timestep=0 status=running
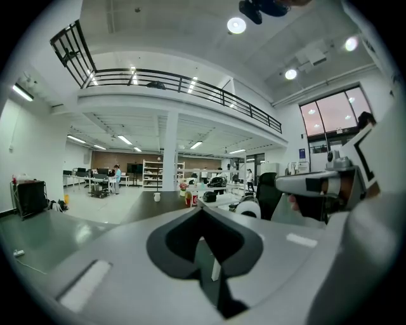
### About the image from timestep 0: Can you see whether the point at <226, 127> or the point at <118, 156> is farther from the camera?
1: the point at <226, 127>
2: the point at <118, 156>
2: the point at <118, 156>

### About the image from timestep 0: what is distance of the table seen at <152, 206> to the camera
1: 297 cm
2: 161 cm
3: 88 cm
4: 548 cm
3: 88 cm

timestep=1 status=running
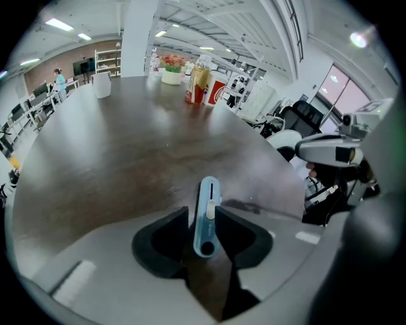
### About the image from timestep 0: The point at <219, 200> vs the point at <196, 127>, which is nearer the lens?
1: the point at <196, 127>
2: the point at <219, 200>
2: the point at <219, 200>

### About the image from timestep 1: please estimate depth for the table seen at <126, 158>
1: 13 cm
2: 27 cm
1: 13 cm

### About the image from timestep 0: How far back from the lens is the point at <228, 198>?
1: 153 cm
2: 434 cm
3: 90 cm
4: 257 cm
4: 257 cm

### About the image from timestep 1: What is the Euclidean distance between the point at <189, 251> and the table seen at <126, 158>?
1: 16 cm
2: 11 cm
1: 16 cm

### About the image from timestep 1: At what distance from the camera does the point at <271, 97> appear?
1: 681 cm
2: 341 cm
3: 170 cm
2: 341 cm

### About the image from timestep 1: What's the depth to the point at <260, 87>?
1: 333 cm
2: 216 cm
1: 333 cm

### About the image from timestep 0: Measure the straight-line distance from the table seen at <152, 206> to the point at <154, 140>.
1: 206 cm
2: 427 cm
2: 427 cm

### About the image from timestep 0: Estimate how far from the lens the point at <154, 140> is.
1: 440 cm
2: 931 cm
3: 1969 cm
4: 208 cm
1: 440 cm

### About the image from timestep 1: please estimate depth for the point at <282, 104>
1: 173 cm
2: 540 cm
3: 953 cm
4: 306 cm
4: 306 cm

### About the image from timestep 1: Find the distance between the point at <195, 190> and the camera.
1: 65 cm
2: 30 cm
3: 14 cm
3: 14 cm

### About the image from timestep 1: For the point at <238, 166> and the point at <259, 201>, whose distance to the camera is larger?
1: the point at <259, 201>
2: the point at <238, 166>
2: the point at <238, 166>

